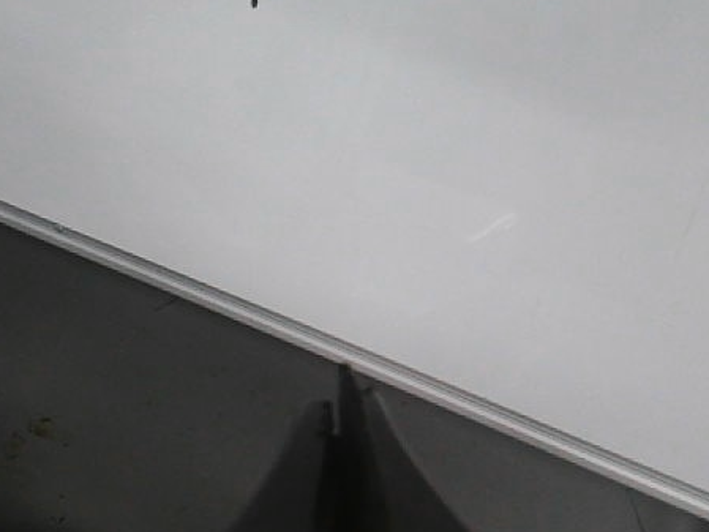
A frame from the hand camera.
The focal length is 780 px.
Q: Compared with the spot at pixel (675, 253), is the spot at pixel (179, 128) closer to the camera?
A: No
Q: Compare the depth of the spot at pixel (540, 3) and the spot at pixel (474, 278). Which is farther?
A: The spot at pixel (474, 278)
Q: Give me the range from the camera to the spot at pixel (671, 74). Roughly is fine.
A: Approx. 328mm
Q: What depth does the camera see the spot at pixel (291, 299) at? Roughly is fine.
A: Approx. 475mm
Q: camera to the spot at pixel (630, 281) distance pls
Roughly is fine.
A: Approx. 384mm
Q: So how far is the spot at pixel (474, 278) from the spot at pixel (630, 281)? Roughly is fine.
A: Approx. 78mm
